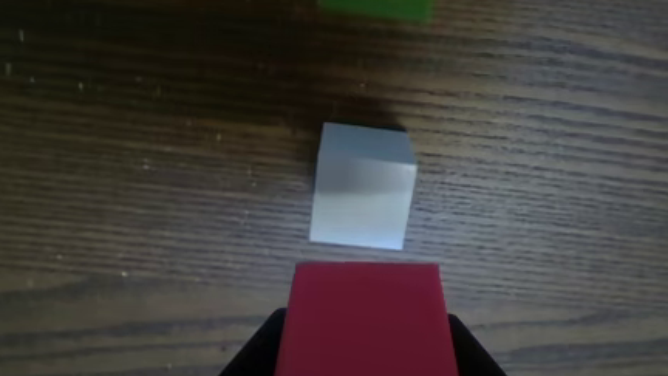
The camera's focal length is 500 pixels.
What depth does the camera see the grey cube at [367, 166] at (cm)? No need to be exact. 13 centimeters
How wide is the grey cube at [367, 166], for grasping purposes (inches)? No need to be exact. 1 inch
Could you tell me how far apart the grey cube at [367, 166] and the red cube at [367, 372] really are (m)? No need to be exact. 0.07 meters
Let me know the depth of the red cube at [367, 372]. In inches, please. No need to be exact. 3 inches
